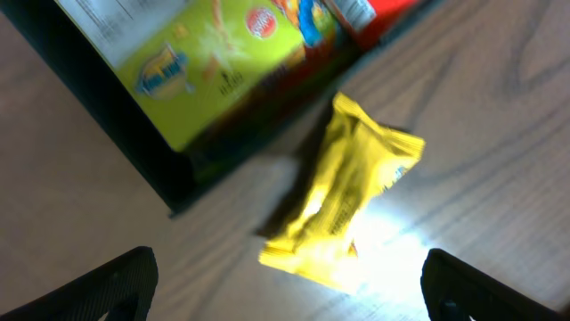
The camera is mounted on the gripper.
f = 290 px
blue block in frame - No
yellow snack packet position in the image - (347,196)
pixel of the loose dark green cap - Not in view
